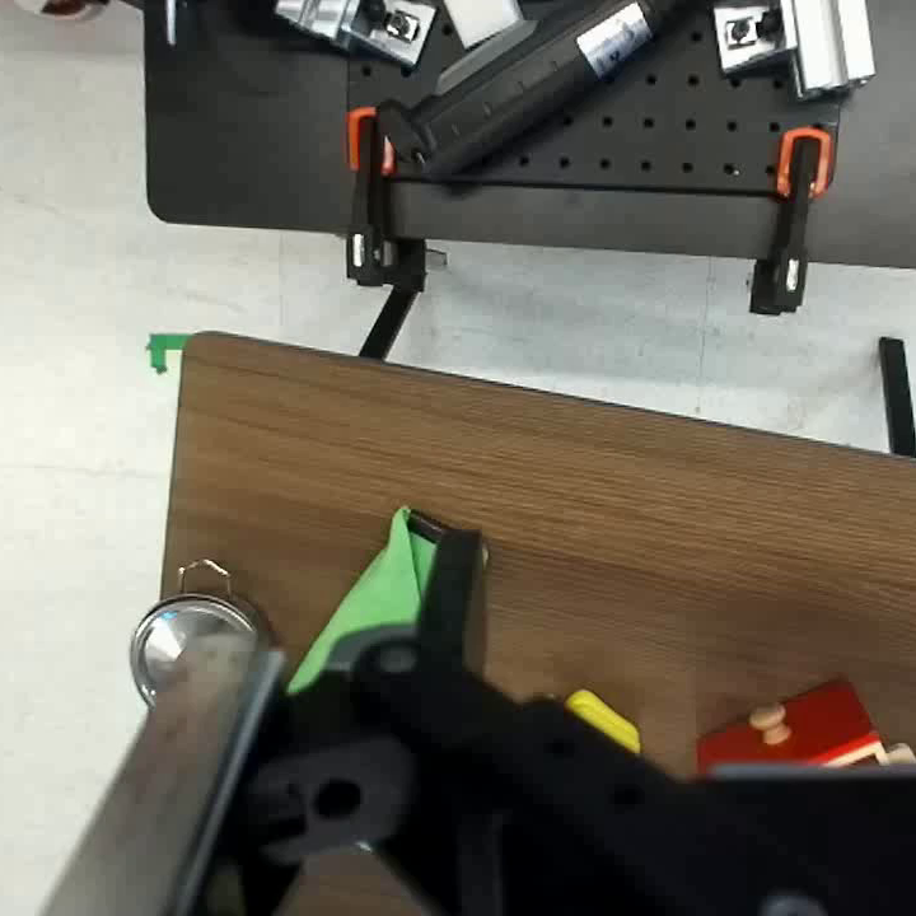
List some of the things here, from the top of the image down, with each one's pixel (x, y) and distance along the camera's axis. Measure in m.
black cylindrical tool: [569, 51], 0.561 m
black perforated board: [669, 118], 0.585 m
green cloth: [389, 592], 0.662 m
metal strainer: [157, 644], 0.670 m
yellow block: [584, 704], 0.649 m
red wooden box: [828, 725], 0.598 m

